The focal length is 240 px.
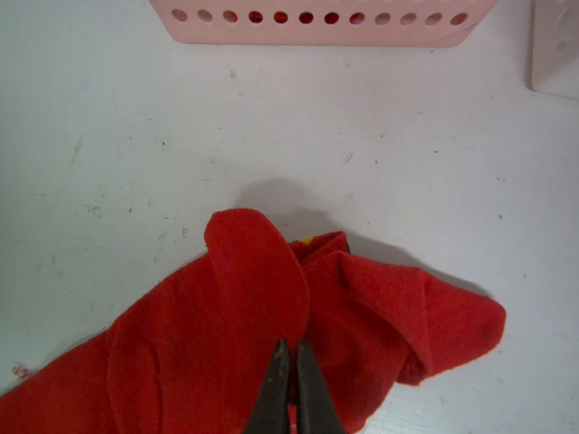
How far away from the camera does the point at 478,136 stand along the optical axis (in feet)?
0.495

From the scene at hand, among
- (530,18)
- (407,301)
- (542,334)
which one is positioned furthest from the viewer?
(530,18)

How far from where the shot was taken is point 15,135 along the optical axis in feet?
0.522

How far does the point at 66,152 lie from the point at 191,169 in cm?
8.1

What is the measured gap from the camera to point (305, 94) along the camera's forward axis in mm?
158

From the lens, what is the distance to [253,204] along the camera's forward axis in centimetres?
14.9

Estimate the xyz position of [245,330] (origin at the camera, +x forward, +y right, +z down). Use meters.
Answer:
(0.107, -0.019, 0.046)

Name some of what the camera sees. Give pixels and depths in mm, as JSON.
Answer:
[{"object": "plain red sock", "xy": [251, 286], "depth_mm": 107}]

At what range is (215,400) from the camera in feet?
0.397

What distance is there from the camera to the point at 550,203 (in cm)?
14.4

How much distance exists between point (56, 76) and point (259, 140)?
0.144 meters

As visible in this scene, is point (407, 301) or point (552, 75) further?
point (552, 75)

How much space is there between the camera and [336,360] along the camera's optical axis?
0.110m

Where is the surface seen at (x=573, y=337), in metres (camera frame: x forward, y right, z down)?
(0.134, 0.159, 0.063)

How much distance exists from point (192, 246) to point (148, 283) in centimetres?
3.2

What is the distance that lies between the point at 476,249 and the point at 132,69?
0.243 metres

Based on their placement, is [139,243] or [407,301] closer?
[407,301]

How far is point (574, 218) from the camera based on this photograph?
0.467 feet
